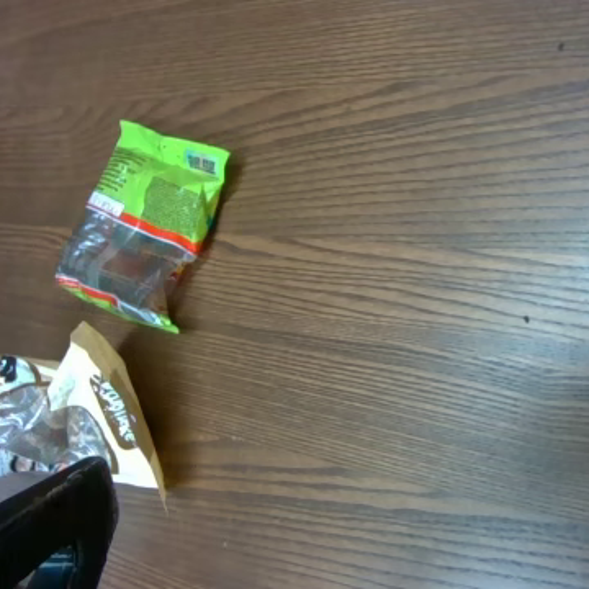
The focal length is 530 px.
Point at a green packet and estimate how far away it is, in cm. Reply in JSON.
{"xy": [141, 231], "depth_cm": 43.5}
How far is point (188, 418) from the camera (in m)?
0.44
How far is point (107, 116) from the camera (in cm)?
50.9
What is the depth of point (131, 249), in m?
0.43
